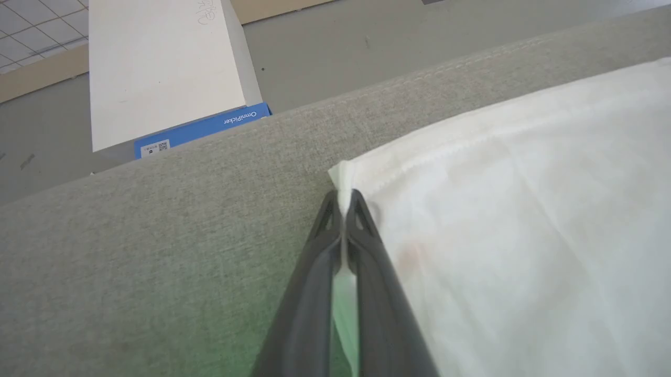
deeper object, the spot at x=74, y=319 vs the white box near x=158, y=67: the white box near x=158, y=67
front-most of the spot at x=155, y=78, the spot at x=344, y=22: the spot at x=155, y=78
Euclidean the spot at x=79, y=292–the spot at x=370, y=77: 53.3 cm
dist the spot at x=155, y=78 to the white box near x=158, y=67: 1.8 cm
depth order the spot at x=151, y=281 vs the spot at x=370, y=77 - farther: the spot at x=370, y=77
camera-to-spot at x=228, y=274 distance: 9.9 cm
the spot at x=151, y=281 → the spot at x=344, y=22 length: 60.7 cm
